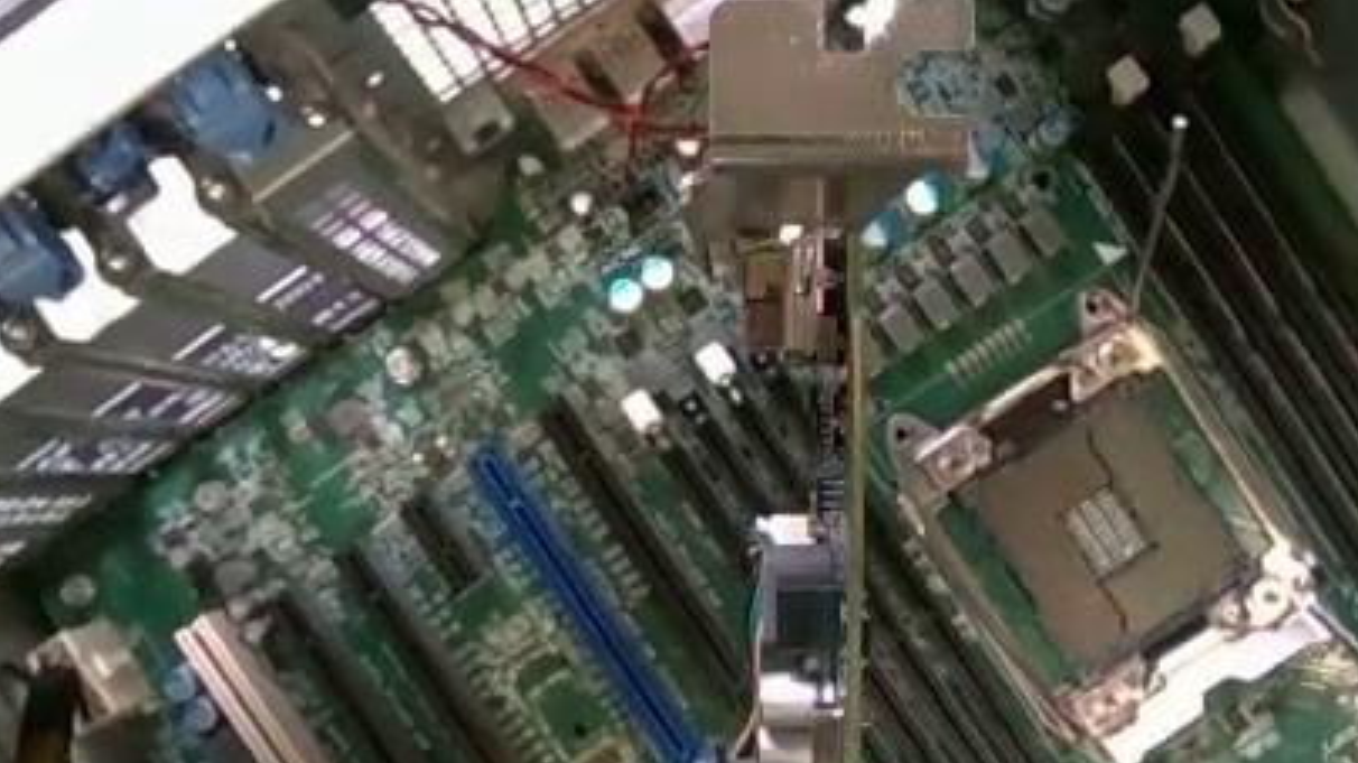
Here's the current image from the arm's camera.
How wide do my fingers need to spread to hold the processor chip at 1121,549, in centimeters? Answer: My estimate is 4.6 cm.
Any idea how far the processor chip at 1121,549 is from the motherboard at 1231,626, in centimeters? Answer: 3.2 cm
